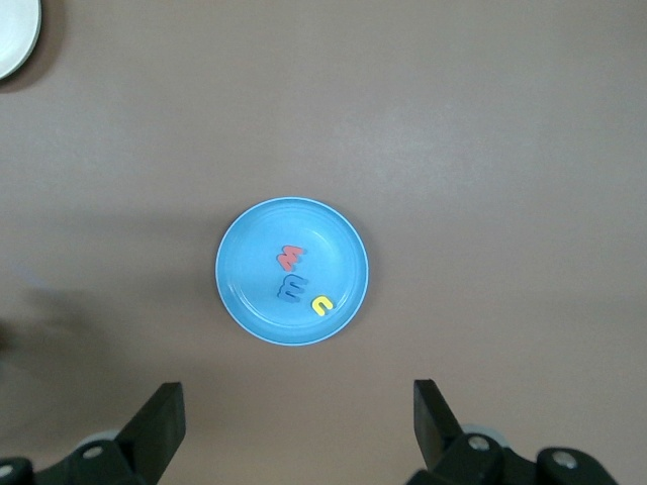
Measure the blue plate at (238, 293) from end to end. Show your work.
True size: about 20.1 cm
Opposite edges: (214, 271), (369, 271)
Size in the image = 369 - 214 = 155 px
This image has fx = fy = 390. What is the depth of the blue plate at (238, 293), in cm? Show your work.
Distance from the camera = focal length * true size / size in the image = 390 * 20.1 / 155 = 50.6 cm
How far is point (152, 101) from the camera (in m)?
0.50
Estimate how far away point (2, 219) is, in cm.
52.4
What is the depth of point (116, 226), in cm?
52.5
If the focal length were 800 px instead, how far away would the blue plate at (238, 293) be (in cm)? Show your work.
Distance from the camera = focal length * true size / size in the image = 800 * 20.1 / 155 = 103.7 cm
